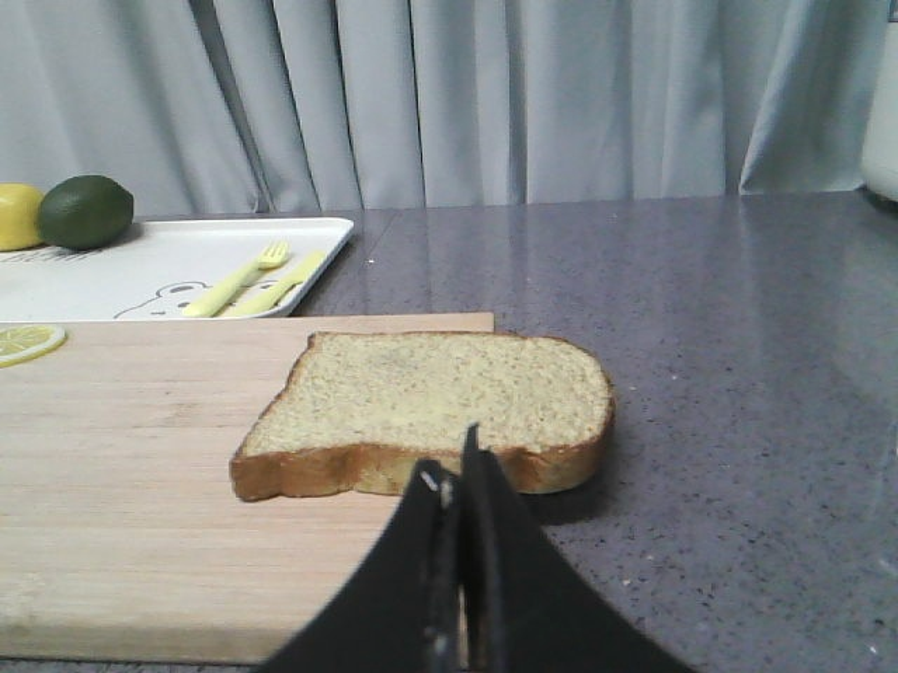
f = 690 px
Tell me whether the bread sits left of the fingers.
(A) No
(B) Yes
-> (B)
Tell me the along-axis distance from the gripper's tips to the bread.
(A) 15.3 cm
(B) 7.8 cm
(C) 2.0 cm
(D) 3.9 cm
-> (A)
